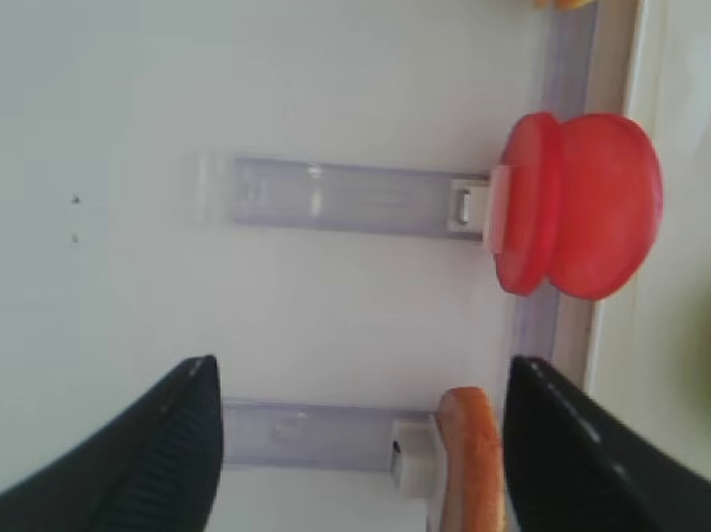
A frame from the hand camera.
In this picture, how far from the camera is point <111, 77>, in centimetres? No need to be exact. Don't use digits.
Thirty-one centimetres.
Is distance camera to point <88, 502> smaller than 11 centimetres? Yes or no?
Yes.
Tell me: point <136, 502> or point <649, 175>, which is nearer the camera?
Point <136, 502>.
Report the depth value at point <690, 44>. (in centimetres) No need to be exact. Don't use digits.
Thirty-one centimetres.
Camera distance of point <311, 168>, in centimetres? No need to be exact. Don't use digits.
Thirty-two centimetres.
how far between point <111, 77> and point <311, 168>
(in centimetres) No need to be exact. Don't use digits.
Eleven centimetres.
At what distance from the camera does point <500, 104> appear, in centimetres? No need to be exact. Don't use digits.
Thirty-two centimetres.
